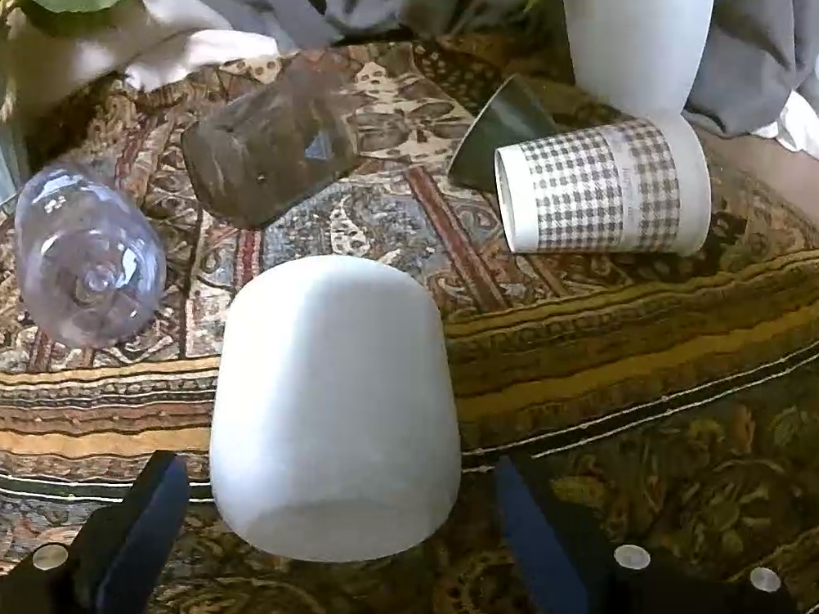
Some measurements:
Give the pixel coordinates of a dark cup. x=501, y=127
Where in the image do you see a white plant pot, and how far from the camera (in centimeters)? x=632, y=16, 27.7 cm
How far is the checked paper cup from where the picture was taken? 18.7 cm
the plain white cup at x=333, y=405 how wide 6.1 cm
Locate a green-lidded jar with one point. The camera can't see the green-lidded jar from here.
